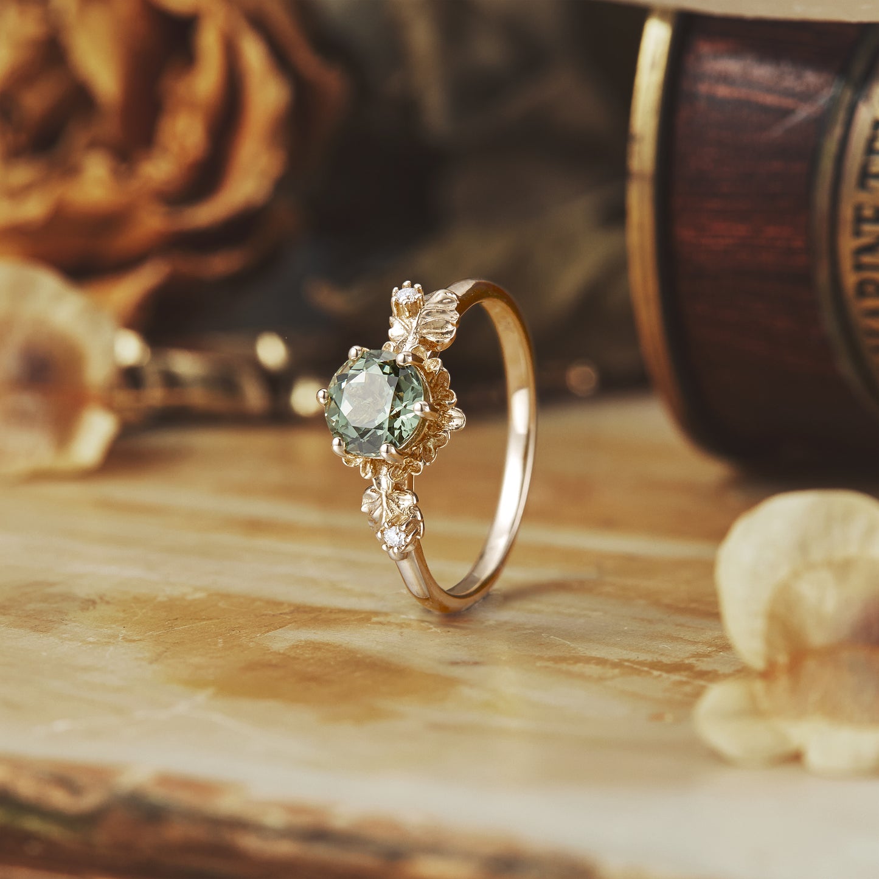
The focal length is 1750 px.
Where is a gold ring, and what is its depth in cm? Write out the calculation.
Location: (423, 420)
Opposite edges: (420, 286), (434, 610)
Apparent span = √((434 - 420)² + (610 - 286)²) = 324 px
Actual span ≈ 2.0 cm
Depth = focal length · actual span / apparent span = 1750 · 2.0 / 324 = 10.8 cm
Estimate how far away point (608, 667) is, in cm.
9.9
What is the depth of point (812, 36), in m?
0.123
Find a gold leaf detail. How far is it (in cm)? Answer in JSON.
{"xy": [426, 323], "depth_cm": 10.7}
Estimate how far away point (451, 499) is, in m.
0.136
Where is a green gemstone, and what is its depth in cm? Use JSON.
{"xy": [375, 403], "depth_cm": 10.6}
